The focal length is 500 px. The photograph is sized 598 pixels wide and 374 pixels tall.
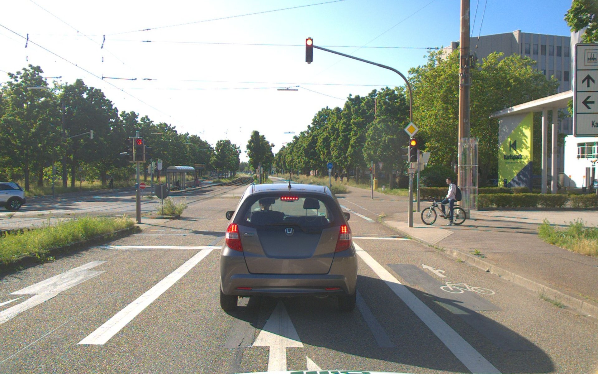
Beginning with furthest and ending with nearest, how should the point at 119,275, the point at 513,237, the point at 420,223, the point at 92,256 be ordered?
the point at 420,223 > the point at 513,237 > the point at 92,256 > the point at 119,275

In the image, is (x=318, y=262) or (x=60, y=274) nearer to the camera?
(x=318, y=262)

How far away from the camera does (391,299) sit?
272 inches

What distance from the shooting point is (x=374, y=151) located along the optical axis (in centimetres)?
5554

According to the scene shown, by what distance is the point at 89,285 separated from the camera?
7609 mm

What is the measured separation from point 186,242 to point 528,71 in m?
50.9

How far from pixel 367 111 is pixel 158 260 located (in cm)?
5978

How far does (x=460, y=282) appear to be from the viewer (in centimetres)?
831

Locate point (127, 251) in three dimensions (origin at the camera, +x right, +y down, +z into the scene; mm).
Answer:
(-3951, 1451, 11241)

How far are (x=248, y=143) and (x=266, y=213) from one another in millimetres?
49822

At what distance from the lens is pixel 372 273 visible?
8893 mm

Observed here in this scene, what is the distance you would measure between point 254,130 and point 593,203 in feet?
113

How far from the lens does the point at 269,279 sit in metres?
5.67

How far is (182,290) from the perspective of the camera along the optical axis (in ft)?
23.8

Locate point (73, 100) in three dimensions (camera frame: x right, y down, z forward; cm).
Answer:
(-3210, -1110, 6991)

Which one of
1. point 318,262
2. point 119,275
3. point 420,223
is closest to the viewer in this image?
point 318,262

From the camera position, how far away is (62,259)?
33.3 ft

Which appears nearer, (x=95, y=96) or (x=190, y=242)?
(x=190, y=242)

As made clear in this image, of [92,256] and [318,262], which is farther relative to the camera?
[92,256]

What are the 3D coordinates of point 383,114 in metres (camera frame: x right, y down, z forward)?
(10.37, -8.71, 65.85)

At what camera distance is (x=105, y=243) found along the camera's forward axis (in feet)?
42.1

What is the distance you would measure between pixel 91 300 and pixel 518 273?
671 centimetres

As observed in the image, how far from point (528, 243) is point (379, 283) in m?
6.83
